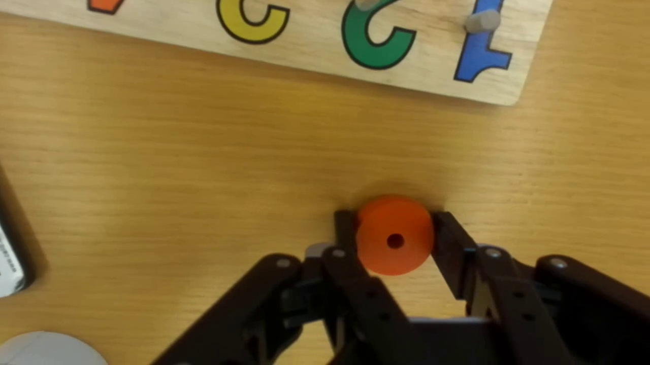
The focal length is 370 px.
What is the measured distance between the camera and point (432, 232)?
16.1 cm

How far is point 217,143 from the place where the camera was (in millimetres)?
155

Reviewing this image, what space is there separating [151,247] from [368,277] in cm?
11.0

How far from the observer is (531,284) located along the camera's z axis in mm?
101

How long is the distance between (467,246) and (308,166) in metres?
0.071

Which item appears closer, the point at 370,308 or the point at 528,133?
the point at 370,308

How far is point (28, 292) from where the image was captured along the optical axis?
0.172m

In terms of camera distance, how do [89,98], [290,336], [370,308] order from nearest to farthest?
1. [370,308]
2. [290,336]
3. [89,98]

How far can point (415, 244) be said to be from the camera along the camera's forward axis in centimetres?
16.2

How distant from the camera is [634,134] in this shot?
0.162 m

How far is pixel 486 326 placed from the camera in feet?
0.309

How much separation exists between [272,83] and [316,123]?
0.024m

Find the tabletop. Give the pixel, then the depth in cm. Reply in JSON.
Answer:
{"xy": [203, 151], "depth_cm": 15.6}

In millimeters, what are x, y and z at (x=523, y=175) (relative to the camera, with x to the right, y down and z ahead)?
(88, -4, 166)

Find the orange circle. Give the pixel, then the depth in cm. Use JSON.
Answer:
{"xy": [394, 228], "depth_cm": 15.9}

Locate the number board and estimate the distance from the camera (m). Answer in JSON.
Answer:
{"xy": [315, 38], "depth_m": 0.133}

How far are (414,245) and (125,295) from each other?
0.136 m

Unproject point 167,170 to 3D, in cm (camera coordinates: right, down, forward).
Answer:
(-6.7, -0.6, 15.8)

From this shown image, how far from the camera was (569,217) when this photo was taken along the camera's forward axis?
17.4 cm

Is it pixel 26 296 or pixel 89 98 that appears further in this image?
pixel 26 296
